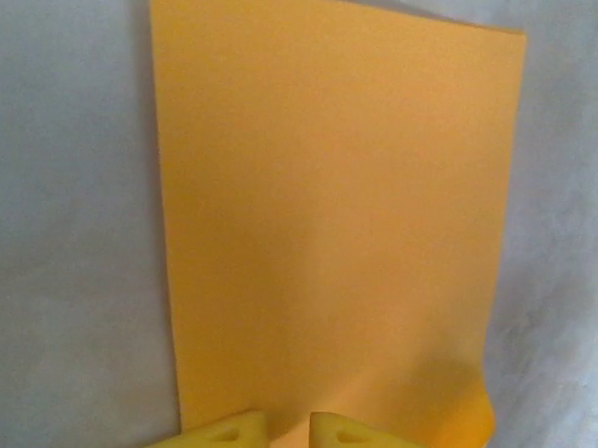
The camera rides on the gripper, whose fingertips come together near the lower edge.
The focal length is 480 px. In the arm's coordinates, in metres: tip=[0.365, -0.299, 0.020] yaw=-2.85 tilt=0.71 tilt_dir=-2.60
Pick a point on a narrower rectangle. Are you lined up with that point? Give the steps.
Narrower rectangle: pixel (328, 208)
Where the gripper would land if it went straight down: (279, 428)
Gap right in the picture ≈ 0.011 m
Gap up in the picture ≈ 0.043 m
Picture right, in the arm's axes = (cos(yaw), sin(yaw)) = (cos(-2.85), sin(-2.85)) = (-0.958, -0.287)
Picture up, in the arm's axes = (-sin(yaw), cos(yaw)) = (0.287, -0.958)
Move = gap right × picture right + gap up × picture up = 0.011 × (-0.958, -0.287) + 0.043 × (0.287, -0.958) = (0.002, -0.044) m
Goal = tip + move = (0.365, -0.299) + (0.002, -0.044) = (0.367, -0.343) m
Distance to move = √(0.002² + (-0.044)²) = 0.044 m
Lined up (within 0.02 m)? 0.044 ≥ 0.02, so no
